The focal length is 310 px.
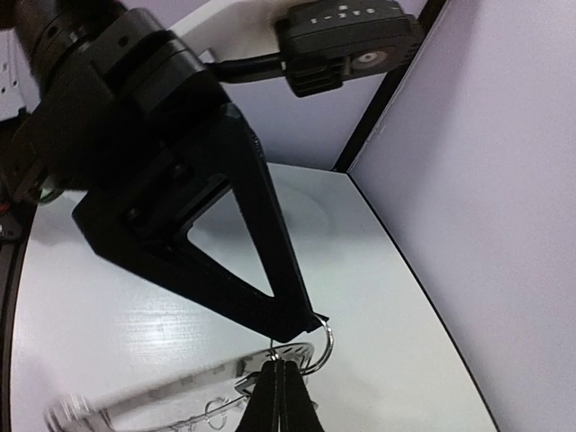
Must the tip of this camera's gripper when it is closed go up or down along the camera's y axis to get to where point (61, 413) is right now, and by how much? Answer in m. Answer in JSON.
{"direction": "down", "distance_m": 0.154}

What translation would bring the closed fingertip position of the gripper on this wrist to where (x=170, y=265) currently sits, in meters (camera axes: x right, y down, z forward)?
(-0.036, -0.036, 0.002)

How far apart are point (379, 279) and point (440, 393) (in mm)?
247

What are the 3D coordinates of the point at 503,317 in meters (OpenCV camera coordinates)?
(0.414, 0.186, 0.446)

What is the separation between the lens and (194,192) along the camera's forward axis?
0.305ft

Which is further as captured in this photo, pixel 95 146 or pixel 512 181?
pixel 512 181

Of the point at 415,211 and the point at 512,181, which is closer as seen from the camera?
the point at 512,181

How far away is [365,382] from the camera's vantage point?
38.8cm

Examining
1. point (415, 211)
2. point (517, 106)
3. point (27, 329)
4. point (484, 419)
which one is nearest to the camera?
point (27, 329)

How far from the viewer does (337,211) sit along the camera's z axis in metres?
0.679

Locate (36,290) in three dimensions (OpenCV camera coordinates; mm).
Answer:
(-310, 94, 300)

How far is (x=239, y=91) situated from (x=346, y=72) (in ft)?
1.813

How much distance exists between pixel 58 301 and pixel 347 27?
408 millimetres

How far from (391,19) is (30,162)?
11.9 centimetres

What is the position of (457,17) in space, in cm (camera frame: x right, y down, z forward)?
(41.0, -45.9, 52.7)

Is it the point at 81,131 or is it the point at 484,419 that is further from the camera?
the point at 484,419

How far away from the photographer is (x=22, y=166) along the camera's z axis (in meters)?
0.063

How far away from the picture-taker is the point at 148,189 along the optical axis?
0.285ft

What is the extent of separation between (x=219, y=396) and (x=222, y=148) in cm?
32.3

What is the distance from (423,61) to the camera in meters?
0.629

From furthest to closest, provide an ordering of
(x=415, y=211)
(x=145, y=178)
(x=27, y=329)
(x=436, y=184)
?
(x=415, y=211), (x=436, y=184), (x=27, y=329), (x=145, y=178)

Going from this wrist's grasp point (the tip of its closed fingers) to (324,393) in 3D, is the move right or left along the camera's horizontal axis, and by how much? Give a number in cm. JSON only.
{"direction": "right", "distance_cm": 5.8}

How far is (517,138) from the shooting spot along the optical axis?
1.442ft

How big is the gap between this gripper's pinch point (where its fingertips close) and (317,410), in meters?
0.314

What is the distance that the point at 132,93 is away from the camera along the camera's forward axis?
66 mm

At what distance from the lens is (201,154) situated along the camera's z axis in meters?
0.086

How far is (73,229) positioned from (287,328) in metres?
0.419
